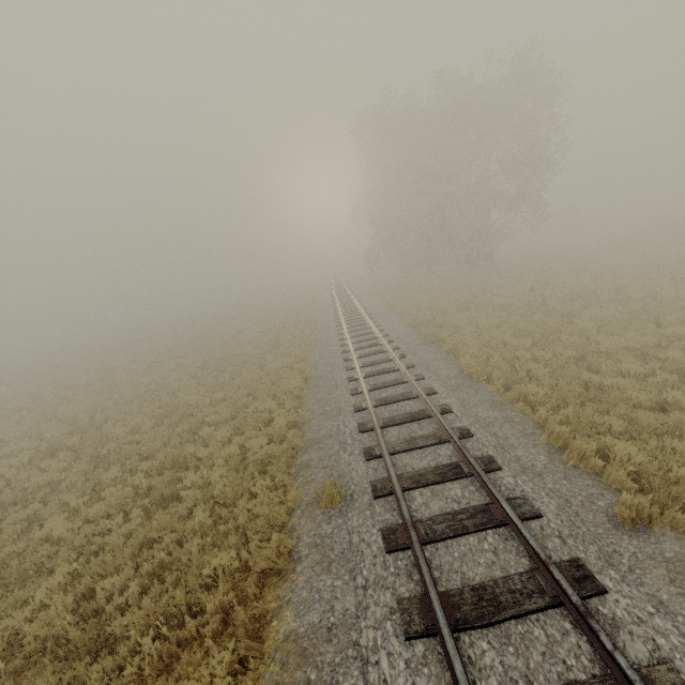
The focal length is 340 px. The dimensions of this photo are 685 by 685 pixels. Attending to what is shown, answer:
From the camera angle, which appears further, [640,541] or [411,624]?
[640,541]

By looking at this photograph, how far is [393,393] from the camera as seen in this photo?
10.7 m

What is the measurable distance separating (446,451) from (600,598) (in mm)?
3485

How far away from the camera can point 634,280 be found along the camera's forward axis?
739 inches

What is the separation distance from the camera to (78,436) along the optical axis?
44.3ft

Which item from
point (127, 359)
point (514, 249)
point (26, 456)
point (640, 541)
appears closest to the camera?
point (640, 541)

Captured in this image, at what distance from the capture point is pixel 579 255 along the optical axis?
29938 mm

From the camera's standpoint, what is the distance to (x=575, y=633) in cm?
381

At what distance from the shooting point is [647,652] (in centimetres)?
353

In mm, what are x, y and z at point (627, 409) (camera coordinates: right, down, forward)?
(6178, 1449, 7418)

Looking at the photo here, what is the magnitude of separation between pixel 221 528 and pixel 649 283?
2213cm

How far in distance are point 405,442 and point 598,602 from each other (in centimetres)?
425

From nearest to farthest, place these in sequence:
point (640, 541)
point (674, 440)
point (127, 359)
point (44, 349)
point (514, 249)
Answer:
point (640, 541) < point (674, 440) < point (127, 359) < point (514, 249) < point (44, 349)

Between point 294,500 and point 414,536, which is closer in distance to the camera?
point 414,536

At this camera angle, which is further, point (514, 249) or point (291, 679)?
point (514, 249)

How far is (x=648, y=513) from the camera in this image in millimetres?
4922

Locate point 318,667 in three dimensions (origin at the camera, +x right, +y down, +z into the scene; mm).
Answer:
(-293, 3949, 4164)

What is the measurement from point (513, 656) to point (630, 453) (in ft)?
15.5

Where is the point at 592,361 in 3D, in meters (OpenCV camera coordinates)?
(7.55, 0.57, 10.34)
